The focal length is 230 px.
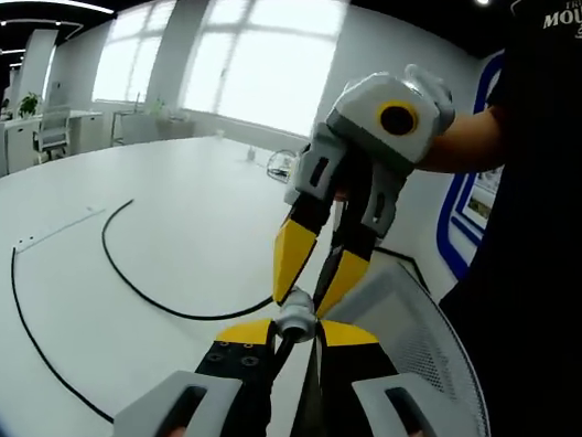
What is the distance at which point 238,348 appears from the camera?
79mm

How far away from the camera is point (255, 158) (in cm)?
150.0

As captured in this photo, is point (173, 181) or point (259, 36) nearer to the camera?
point (173, 181)

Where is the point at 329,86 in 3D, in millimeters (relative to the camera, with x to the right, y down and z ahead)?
(376, -1319, 2048)

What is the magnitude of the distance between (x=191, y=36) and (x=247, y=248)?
3.17m

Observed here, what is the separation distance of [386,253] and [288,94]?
2.06 metres

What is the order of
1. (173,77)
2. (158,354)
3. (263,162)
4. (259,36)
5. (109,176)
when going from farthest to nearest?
(173,77) → (259,36) → (263,162) → (109,176) → (158,354)

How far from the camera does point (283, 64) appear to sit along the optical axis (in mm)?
2114

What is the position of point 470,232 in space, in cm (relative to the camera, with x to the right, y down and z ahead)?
(148.8, 11.7, 152.0)

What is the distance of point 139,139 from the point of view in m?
1.33

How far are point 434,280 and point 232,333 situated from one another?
2.37 metres

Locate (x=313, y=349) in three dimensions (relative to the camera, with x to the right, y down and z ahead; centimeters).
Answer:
(3.5, 20.4, 32.3)

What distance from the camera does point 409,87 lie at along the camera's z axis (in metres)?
0.12

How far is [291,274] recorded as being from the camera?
0.14 metres

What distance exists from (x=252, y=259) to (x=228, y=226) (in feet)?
0.48

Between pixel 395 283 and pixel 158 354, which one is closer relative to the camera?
pixel 158 354

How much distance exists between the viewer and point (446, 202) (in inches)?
77.15

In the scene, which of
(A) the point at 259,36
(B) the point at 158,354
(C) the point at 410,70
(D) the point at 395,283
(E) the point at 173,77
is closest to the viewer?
(C) the point at 410,70

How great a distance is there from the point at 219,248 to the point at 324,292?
1.324 feet

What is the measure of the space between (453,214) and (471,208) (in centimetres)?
27.4

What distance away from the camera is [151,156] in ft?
3.30

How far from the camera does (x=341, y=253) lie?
152 mm

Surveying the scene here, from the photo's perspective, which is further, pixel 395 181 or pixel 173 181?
pixel 173 181
